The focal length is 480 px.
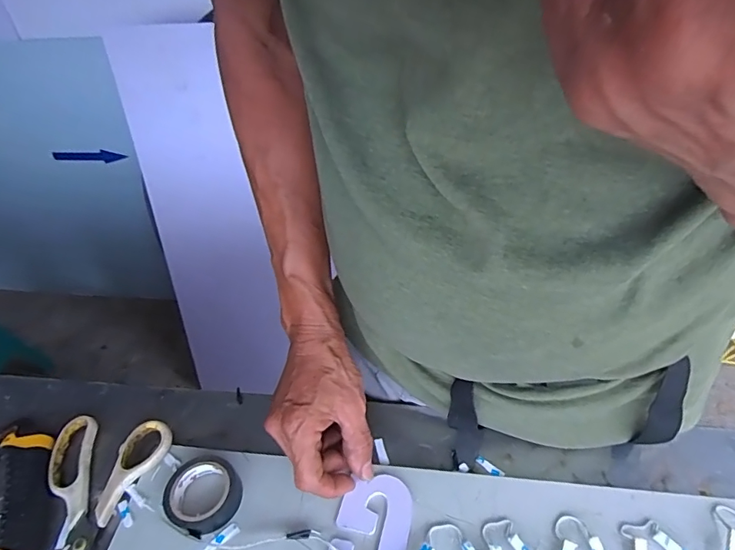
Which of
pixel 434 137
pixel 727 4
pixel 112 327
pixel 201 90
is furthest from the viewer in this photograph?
pixel 112 327

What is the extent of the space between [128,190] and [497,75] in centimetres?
166.9

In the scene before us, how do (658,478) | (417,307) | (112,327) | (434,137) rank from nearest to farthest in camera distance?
(434,137)
(417,307)
(658,478)
(112,327)

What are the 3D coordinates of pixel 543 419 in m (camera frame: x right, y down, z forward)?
(0.134, 0.110, 0.347)

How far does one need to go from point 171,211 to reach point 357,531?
37.65 inches

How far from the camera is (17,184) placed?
1481mm

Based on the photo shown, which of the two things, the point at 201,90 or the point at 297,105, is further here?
the point at 201,90

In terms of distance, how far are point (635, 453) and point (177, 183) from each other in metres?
1.041

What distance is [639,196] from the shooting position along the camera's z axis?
22.8 cm

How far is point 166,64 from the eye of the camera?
3.441 ft

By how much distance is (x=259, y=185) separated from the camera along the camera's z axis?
386 millimetres

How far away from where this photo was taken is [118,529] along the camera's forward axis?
376 millimetres

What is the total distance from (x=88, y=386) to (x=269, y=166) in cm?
31.2

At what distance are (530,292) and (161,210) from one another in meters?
1.058

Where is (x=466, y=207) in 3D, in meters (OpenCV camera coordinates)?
(0.048, -0.031, 0.230)

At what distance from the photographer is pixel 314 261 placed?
0.388 m

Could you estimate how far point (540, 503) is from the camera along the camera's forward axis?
13.82 inches

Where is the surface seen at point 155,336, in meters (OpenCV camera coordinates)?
(-0.678, 0.205, 1.545)

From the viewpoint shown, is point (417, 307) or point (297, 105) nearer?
point (417, 307)

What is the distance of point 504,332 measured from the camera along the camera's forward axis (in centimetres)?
25.3

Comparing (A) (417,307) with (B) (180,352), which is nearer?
(A) (417,307)

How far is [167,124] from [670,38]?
3.674ft

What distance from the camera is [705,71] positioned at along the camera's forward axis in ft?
0.247
